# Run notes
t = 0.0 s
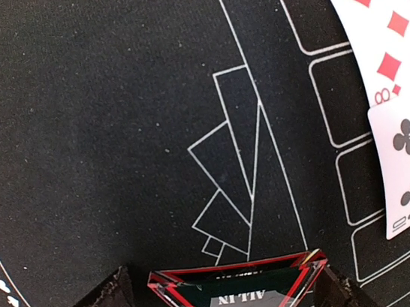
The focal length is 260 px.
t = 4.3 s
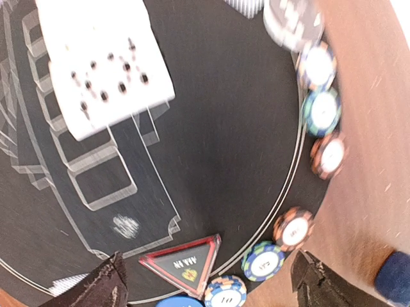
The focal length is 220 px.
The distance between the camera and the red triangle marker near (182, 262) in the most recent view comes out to 167 millimeters.
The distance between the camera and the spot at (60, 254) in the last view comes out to 154 millimeters.
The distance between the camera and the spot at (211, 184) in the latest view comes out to 173 millimeters.
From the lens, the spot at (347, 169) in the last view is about 202 millimeters away.
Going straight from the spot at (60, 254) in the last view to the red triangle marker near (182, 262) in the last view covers 116 millimeters.
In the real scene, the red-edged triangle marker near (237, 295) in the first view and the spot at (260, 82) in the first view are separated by 79 millimeters, point to point.
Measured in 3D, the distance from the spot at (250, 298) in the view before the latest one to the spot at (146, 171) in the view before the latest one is 62 millimeters.
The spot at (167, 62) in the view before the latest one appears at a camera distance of 80 millimeters.
